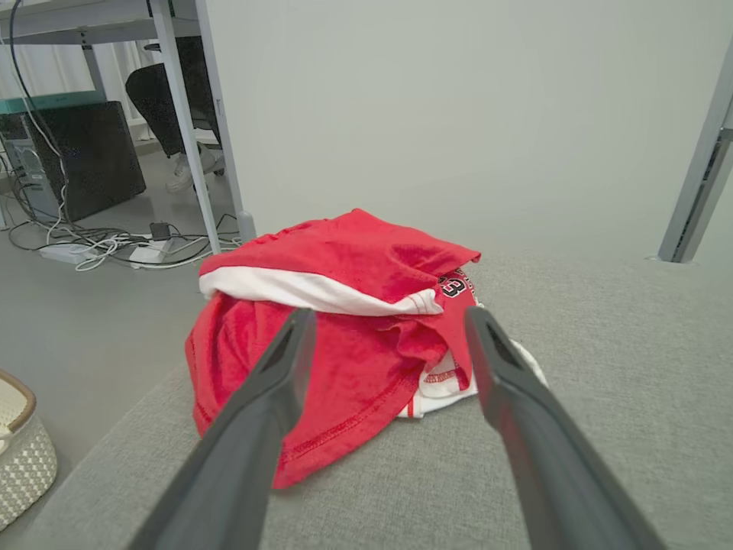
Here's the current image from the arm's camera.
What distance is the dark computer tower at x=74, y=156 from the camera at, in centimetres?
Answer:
Its depth is about 159.3 cm.
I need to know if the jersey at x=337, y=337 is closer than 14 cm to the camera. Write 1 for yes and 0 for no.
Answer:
0
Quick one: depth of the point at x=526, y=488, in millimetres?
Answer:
The depth is 63 mm.
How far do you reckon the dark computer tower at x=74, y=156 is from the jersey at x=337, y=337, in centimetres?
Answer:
Roughly 185.5 cm.
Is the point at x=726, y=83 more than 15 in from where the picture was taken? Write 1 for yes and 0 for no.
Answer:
1
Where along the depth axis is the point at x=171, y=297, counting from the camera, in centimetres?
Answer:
Looks like 123.7 cm.
